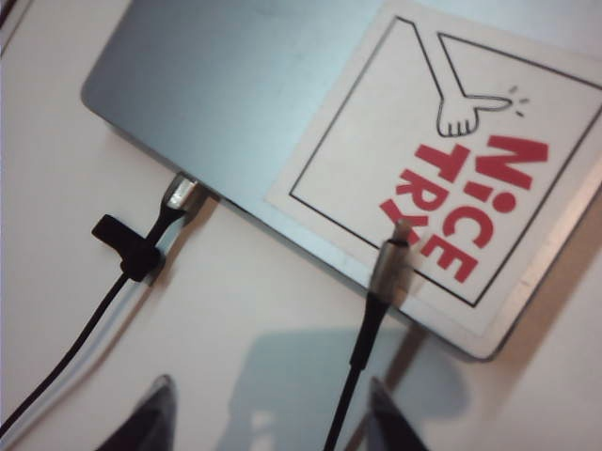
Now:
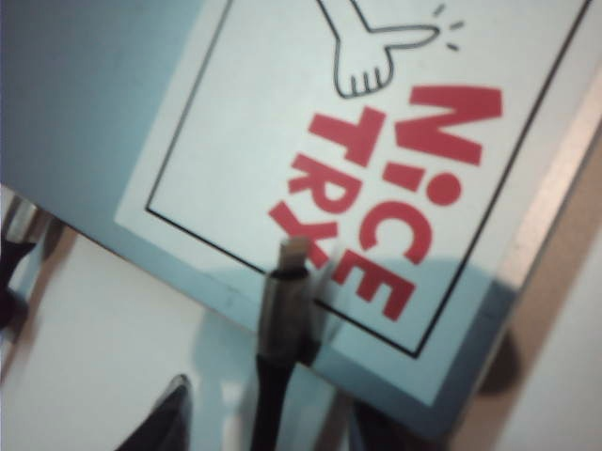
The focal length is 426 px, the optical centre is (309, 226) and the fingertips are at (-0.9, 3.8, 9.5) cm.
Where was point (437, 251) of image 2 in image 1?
[496, 241]
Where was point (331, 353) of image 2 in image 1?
[415, 300]
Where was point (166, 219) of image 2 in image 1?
[304, 203]
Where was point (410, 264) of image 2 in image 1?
[476, 247]
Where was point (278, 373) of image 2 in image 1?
[381, 307]
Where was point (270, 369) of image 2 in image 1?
[377, 302]
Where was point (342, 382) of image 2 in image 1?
[421, 319]
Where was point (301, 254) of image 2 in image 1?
[405, 232]
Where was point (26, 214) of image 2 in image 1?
[185, 189]
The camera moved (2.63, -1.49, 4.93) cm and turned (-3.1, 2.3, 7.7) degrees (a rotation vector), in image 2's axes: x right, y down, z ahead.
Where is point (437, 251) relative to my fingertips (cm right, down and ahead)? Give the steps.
In image 1: (496, 241)
Lens distortion: small
Without the rotation = (496, 241) rotated by (3.1, -2.3, -7.7) degrees = (475, 194)
Parallax in y = 194 - 251 = -57 px
Pixels from centre = 194 - 226 = -32 px
Depth = (focal length * move down - pixels from centre * move ahead) / parallax = (426 * (-1.49) - (-32) * 4.93) / (-57) = (-634.74 - (-157.76)) / (-57) = -476.98 / (-57) = 8.4 cm
Right of the camera = (x - centre x) * depth / focal length = (437 - 309) * 8.4 / 426 = 2.5 cm
Down from the camera = (y - centre y) * depth / focal length = (251 - 226) * 8.4 / 426 = 0.5 cm
Offset = (right, down, depth) - fingertips = (2.5, 0.5, 8.4) - (-0.9, 3.8, 9.5) = (3.4, -3.3, -1.1) cm
Between the fingers? no
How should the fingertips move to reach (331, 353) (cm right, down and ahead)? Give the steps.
In image 1: (415, 300)
Lens distortion: small
Without the rotation = (415, 300) rotated by (3.1, -2.3, -7.7) degrees = (404, 262)
Parallax in y = 262 - 353 = -91 px
Pixels from centre = 262 - 226 = 36 px
Depth = (focal length * move down - pixels from centre * move ahead) / parallax = (426 * (-1.49) - 36 * 4.93) / (-91) = (-634.74 - 177.48) / (-91) = -812.22 / (-91) = 8.9 cm
Right of the camera = (x - centre x) * depth / focal length = (331 - 309) * 8.9 / 426 = 0.5 cm
Down from the camera = (y - centre y) * depth / focal length = (353 - 226) * 8.9 / 426 = 2.7 cm
Offset = (right, down, depth) - fingertips = (0.5, 2.7, 8.9) - (-0.9, 3.8, 9.5) = (1.4, -1.1, -0.6) cm
Between the fingers? maybe
